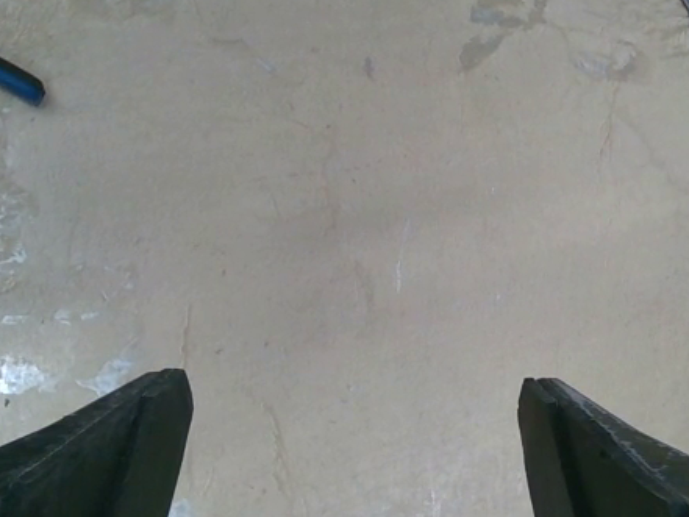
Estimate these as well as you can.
[request] Checking: how far is the spot at (77,150) from the spot at (356,171)?
(1) 77mm
(2) 356mm
(3) 128mm
(4) 214mm
[reply] 3
[request] Can you measure the spot at (314,375) to the spot at (389,289)?
(1) 57mm
(2) 35mm
[reply] 1
[request] For this image, determine the depth of the spot at (600,233).
(1) 192mm
(2) 50mm
(3) 377mm
(4) 98mm
[reply] 3
[request] Where along the depth axis is the spot at (77,150), counting from the camera?
(1) 811mm
(2) 302mm
(3) 495mm
[reply] 2
[request] Are the camera and the spot at (356,171) separated by more than 240mm?
(1) Yes
(2) No
[reply] 1
[request] So how far away from us is the spot at (663,395) in this picture?
(1) 379mm
(2) 151mm
(3) 602mm
(4) 239mm
[reply] 1
[request] distance camera the spot at (97,158)
(1) 304mm
(2) 479mm
[reply] 1
[request] the depth at the spot at (389,289)?
(1) 337mm
(2) 662mm
[reply] 1
